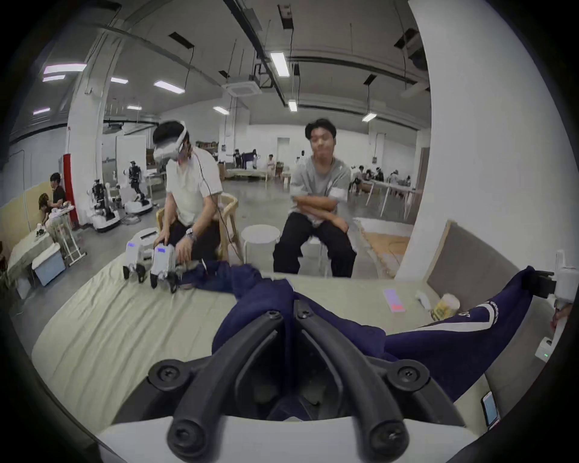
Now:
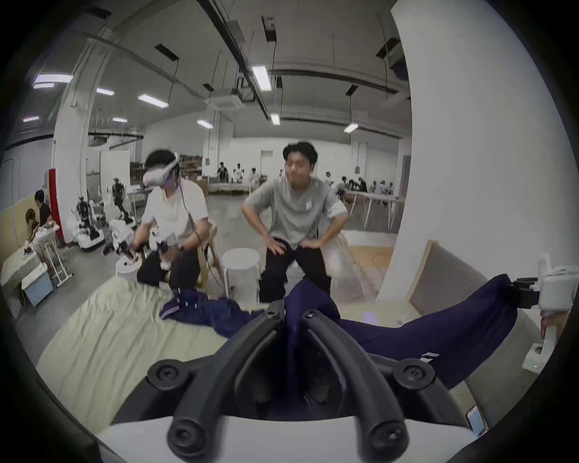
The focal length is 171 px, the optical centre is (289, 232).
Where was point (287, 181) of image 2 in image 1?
[310, 158]
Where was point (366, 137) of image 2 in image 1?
[384, 128]
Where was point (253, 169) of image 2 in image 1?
[270, 155]
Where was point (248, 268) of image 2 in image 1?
[268, 242]
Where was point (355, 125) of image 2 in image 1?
[374, 114]
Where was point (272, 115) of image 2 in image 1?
[290, 102]
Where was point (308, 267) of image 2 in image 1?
[330, 241]
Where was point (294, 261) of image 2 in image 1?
[313, 238]
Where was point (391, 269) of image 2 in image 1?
[409, 252]
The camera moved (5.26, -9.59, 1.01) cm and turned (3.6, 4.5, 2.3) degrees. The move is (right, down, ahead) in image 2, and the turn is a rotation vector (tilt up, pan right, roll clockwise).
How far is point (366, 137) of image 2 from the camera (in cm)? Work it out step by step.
Match in image 1: (384, 128)
Lens distortion: too large to triangulate
Depth ≈ 627.5 cm
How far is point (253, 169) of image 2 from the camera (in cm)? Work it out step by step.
Match in image 1: (270, 155)
Lens distortion: small
Corrected for the turn = (270, 155) rotated by (-3.6, -4.5, -2.3) degrees = (254, 168)
Disparity in x = 254 - 253 = 1 px, too small to triangulate
Depth ≈ 708.9 cm
